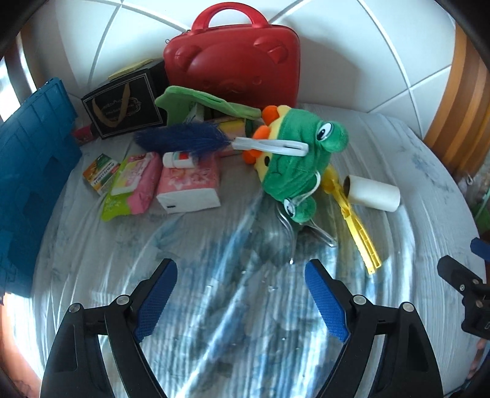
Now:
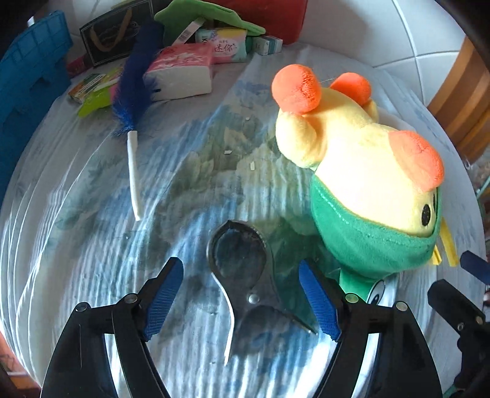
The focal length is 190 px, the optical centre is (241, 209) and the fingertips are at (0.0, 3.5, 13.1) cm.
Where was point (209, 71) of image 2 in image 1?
[215, 191]
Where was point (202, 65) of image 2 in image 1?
[209, 187]
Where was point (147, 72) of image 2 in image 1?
[160, 193]
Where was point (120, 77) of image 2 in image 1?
[135, 187]
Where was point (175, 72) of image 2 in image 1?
[185, 195]
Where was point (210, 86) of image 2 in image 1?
[218, 202]
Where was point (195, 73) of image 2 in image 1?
[203, 194]
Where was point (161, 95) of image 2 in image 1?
[176, 210]
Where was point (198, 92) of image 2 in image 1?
[208, 206]
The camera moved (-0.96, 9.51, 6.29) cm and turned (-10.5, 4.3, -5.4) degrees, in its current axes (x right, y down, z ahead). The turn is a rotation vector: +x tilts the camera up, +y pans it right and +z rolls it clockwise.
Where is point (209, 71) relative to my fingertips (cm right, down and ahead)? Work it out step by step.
Match in image 1: (215, 191)
Lens distortion: too large to triangulate
Estimated depth: about 18.9 cm
Right of the camera: about -4.1 cm
Down from the camera: about -17.2 cm
Offset = (right, down, depth) - fingertips = (-4.1, -17.2, 18.9) - (0.0, 3.5, 13.1) = (-4.1, -20.7, 5.8) cm
Between the fingers? no
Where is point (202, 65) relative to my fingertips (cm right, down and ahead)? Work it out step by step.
Match in image 1: (209, 187)
Lens distortion: too large to triangulate
Estimated depth: about 18.0 cm
Right of the camera: about -4.7 cm
Down from the camera: about -17.6 cm
Offset = (right, down, depth) - fingertips = (-4.7, -17.6, 18.0) - (0.0, 3.5, 13.1) = (-4.7, -21.1, 4.9) cm
Between the fingers? no
